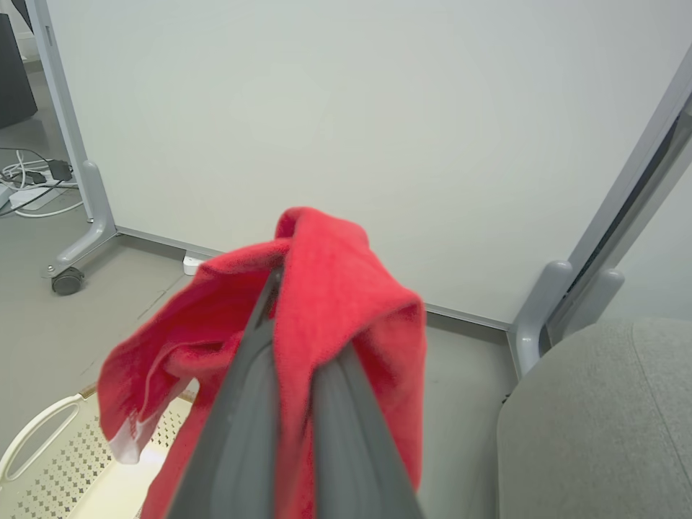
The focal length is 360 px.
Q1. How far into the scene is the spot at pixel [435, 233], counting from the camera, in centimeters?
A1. 63.5

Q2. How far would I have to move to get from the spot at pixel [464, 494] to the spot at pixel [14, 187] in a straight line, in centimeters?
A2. 139.7

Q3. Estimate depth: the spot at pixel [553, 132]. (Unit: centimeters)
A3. 51.1

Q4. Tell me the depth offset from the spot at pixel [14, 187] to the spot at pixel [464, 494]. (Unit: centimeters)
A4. -42.3

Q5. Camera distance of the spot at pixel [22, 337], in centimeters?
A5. 59.0

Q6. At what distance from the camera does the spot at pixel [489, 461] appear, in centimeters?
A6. 57.5

